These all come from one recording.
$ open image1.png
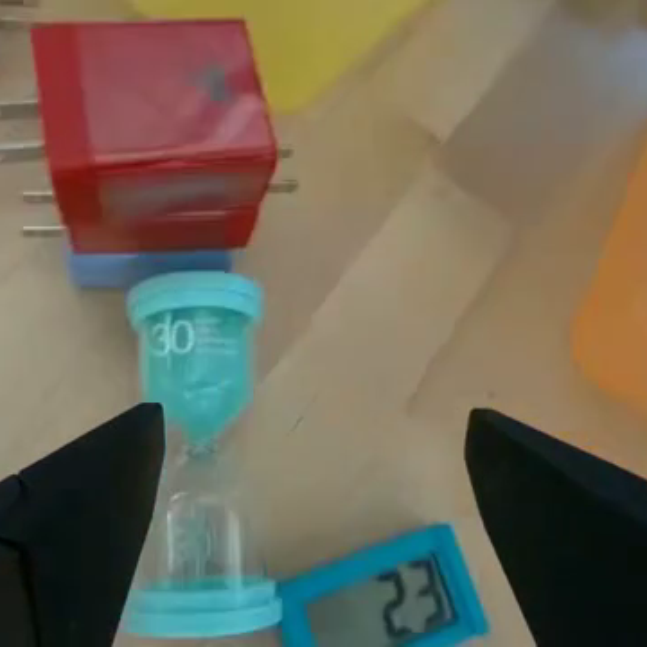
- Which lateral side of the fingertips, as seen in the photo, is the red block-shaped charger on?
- left
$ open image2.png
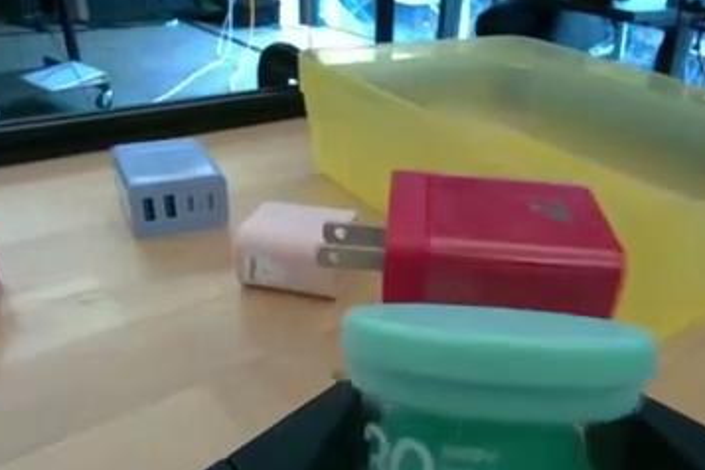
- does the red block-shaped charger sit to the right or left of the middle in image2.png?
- right
